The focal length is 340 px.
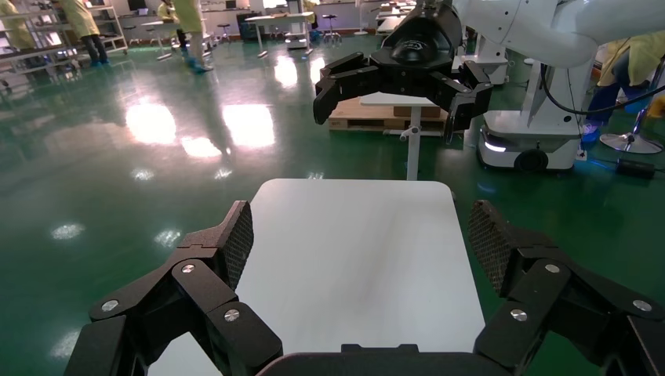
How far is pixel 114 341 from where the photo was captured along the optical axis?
7.9 centimetres
